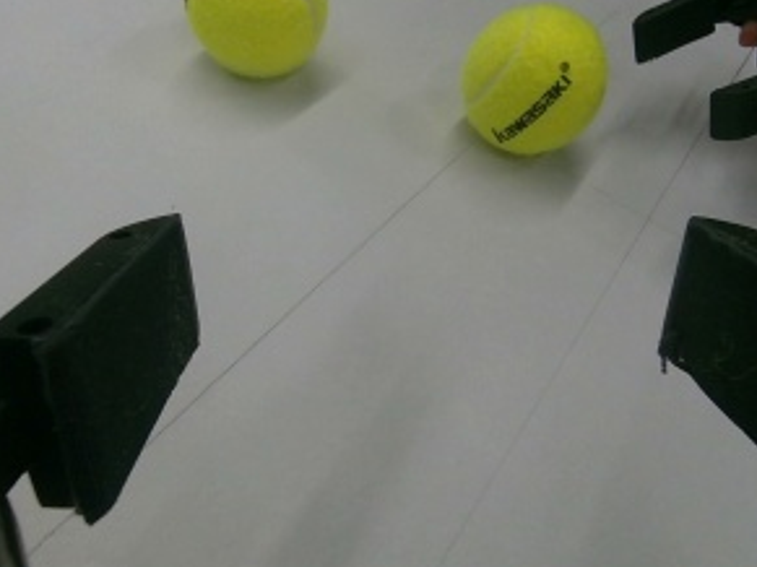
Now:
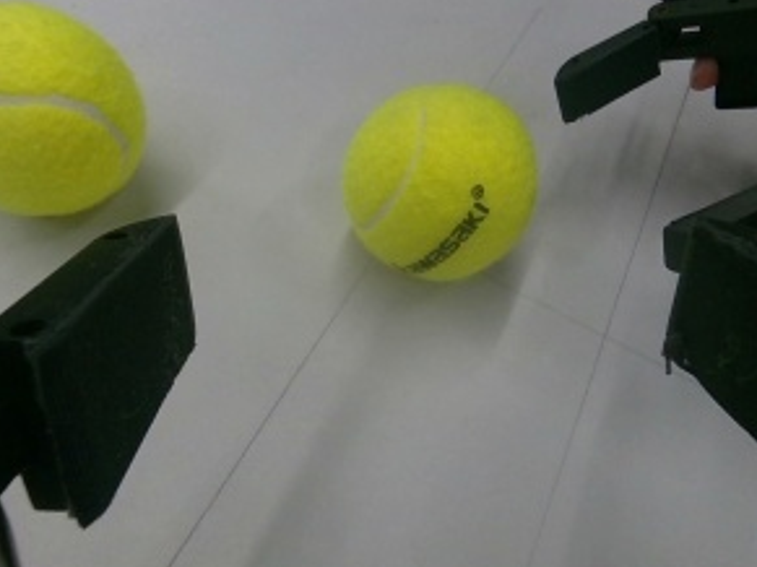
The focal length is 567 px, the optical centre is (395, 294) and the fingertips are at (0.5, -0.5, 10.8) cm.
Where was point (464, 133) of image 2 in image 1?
[558, 28]
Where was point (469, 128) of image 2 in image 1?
[562, 25]
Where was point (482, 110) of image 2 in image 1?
[572, 15]
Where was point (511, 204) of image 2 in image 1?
[587, 82]
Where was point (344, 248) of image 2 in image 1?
[456, 128]
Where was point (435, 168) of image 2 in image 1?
[537, 47]
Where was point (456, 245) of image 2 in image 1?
[544, 108]
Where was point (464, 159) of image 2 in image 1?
[557, 44]
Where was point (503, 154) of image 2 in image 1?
[585, 45]
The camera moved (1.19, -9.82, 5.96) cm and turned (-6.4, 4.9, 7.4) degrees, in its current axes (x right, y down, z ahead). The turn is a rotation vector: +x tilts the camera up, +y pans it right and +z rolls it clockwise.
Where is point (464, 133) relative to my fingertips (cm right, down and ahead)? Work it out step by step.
In image 1: (558, 28)
Lens distortion: small
With the camera's turn undone = (558, 28) rotated by (6.4, -4.9, -7.4) degrees = (474, -65)
Parallax in y = -65 - 133 = -198 px
Pixels from centre = -65 - 294 = -359 px
Depth = (focal length * move down - pixels from centre * move ahead) / parallax = (567 * (-9.82) - (-359) * 5.96) / (-198) = (-5567.94 - (-2139.64)) / (-198) = -3428.3 / (-198) = 17.3 cm
Right of the camera = (x - centre x) * depth / focal length = (464 - 395) * 17.3 / 567 = 2.1 cm
Down from the camera = (y - centre y) * depth / focal length = (133 - 294) * 17.3 / 567 = -4.9 cm
Offset = (right, down, depth) - fingertips = (2.1, -4.9, 17.3) - (0.5, -0.5, 10.8) = (1.6, -4.4, 6.5) cm
If I closed now, would that point be between the fingertips? no
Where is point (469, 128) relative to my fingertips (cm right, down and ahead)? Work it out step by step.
In image 1: (562, 25)
Lens distortion: small
With the camera's turn undone = (562, 25) rotated by (6.4, -4.9, -7.4) degrees = (478, -68)
Parallax in y = -68 - 128 = -196 px
Pixels from centre = -68 - 294 = -362 px
Depth = (focal length * move down - pixels from centre * move ahead) / parallax = (567 * (-9.82) - (-362) * 5.96) / (-196) = (-5567.94 - (-2157.52)) / (-196) = -3410.42 / (-196) = 17.4 cm
Right of the camera = (x - centre x) * depth / focal length = (469 - 395) * 17.4 / 567 = 2.3 cm
Down from the camera = (y - centre y) * depth / focal length = (128 - 294) * 17.4 / 567 = -5.1 cm
Offset = (right, down, depth) - fingertips = (2.3, -5.1, 17.4) - (0.5, -0.5, 10.8) = (1.8, -4.6, 6.6) cm
If I closed now, would that point be between the fingertips? no
